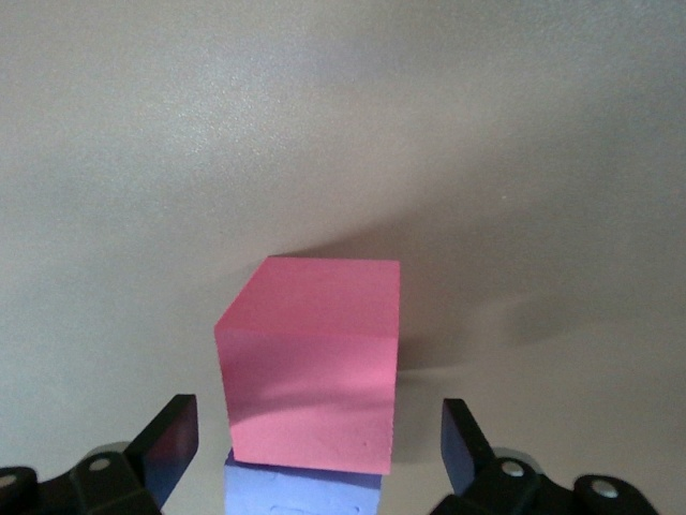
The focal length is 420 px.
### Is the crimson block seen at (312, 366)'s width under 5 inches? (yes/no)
yes

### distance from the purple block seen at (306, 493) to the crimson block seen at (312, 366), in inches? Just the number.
2.4

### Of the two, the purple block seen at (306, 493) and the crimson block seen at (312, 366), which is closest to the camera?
crimson block

